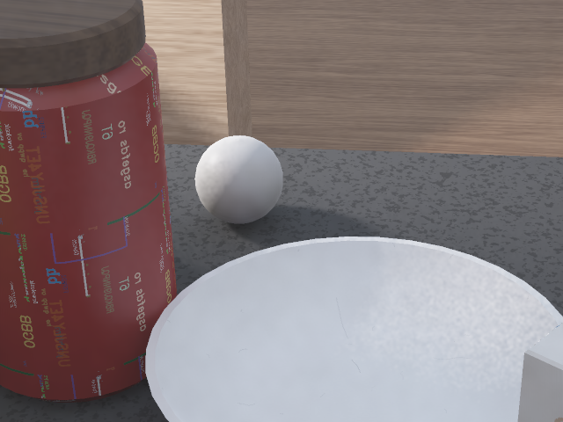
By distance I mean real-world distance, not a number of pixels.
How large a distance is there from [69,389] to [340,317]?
10.0 cm

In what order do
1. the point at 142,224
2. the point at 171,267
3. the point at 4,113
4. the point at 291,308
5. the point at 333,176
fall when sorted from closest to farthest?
the point at 4,113 < the point at 142,224 < the point at 171,267 < the point at 291,308 < the point at 333,176

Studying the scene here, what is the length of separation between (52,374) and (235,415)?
6.1cm

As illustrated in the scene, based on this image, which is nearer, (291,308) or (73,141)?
(73,141)

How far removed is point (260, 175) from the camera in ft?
1.504

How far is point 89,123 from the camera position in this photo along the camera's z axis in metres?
0.324

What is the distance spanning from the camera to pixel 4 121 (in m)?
0.318

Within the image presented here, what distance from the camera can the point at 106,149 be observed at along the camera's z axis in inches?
13.01

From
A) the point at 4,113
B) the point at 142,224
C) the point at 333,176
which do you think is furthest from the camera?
the point at 333,176

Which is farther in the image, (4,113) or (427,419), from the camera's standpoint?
(427,419)

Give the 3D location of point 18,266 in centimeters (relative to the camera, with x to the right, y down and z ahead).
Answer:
(-8.1, 1.7, 34.3)

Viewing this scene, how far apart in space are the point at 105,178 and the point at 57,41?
0.148ft

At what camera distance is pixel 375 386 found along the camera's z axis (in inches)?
14.62

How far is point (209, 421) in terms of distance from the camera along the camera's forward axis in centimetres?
34.7

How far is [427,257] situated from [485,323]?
0.034 metres

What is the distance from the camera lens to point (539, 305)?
1.218ft

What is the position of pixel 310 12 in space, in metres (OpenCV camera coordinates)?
(0.070, -0.470, 2.629)

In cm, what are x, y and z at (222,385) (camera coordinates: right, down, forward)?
(-2.0, 5.8, 36.8)

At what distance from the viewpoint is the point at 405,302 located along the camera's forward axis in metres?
0.402

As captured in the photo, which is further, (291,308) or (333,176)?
(333,176)

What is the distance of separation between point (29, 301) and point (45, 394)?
3.6 centimetres

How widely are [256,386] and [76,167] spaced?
0.100 meters

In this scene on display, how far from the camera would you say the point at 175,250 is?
18.16 inches
